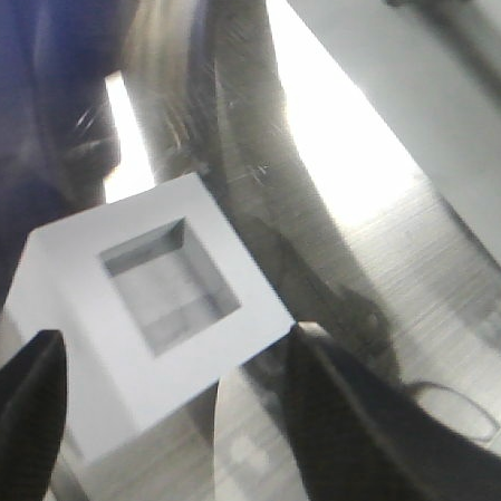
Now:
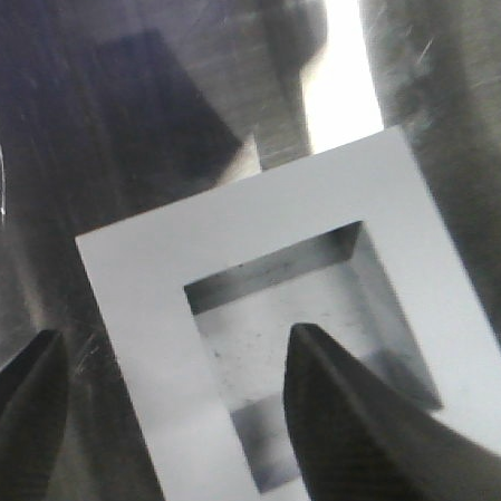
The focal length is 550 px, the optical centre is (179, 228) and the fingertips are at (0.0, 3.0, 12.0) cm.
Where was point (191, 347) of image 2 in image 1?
[108, 288]
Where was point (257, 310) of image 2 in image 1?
[137, 276]
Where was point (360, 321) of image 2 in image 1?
[193, 280]
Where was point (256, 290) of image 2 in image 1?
[135, 266]
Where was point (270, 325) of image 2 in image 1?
[145, 283]
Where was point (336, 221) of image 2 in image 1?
[171, 219]
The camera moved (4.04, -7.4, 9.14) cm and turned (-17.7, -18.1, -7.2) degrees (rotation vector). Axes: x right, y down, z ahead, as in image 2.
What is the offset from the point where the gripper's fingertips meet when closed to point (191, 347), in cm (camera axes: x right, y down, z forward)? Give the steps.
Same point in image 1: (108, 288)
Lens distortion: small
With the camera's turn undone = (108, 288) rotated by (17.7, 18.1, 7.2) degrees = (288, 117)
Disparity in y = 117 - 347 = -230 px
Pixels from centre = 117 - 228 = -111 px
Depth = (focal length * move down - pixels from centre * move ahead) / disparity = (550 * (-7.4) - (-111) * 9.14) / (-230) = (-4070 - (-1014.54)) / (-230) = -3055.46 / (-230) = 13.3 cm
Right of the camera = (x - centre x) * depth / focal length = (191 - 179) * 13.3 / 550 = 0.3 cm
Down from the camera = (y - centre y) * depth / focal length = (347 - 228) * 13.3 / 550 = 2.9 cm
Offset = (right, down, depth) - fingertips = (0.3, 2.9, 13.3) - (0.0, 3.0, 12.0) = (0.3, -0.1, 1.3) cm
If I closed now, would that point be between the fingertips? maybe
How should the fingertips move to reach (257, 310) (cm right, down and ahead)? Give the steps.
Same point in image 1: (137, 276)
Lens distortion: small
With the camera's turn undone = (137, 276) rotated by (17.7, 18.1, 7.2) degrees = (321, 107)
Disparity in y = 107 - 310 = -203 px
Pixels from centre = 107 - 228 = -121 px
Depth = (focal length * move down - pixels from centre * move ahead) / disparity = (550 * (-7.4) - (-121) * 9.14) / (-203) = (-4070 - (-1105.94)) / (-203) = -2964.06 / (-203) = 14.6 cm
Right of the camera = (x - centre x) * depth / focal length = (257 - 179) * 14.6 / 550 = 2.1 cm
Down from the camera = (y - centre y) * depth / focal length = (310 - 228) * 14.6 / 550 = 2.2 cm
Offset = (right, down, depth) - fingertips = (2.1, 2.2, 14.6) - (0.0, 3.0, 12.0) = (2.1, -0.8, 2.6) cm
If I closed now, would that point be between the fingertips? no
